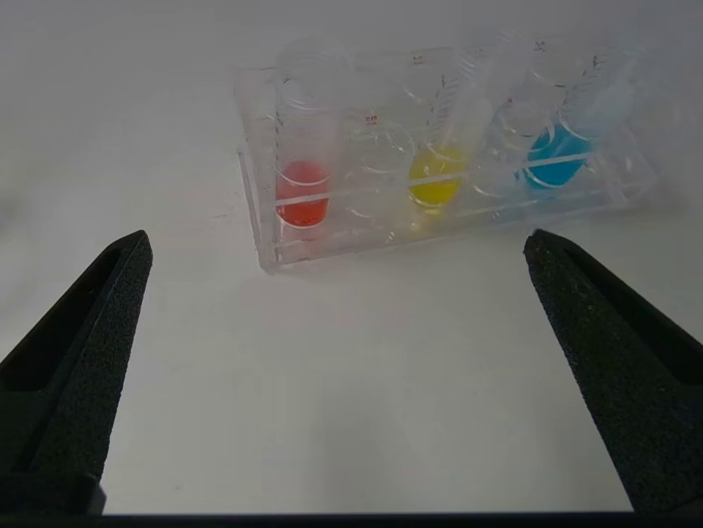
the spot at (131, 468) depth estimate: 0.22 metres
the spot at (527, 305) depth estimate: 0.29 metres
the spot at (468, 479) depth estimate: 0.24 metres
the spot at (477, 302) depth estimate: 0.29 metres
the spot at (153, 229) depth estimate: 0.27 metres
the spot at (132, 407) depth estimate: 0.23 metres
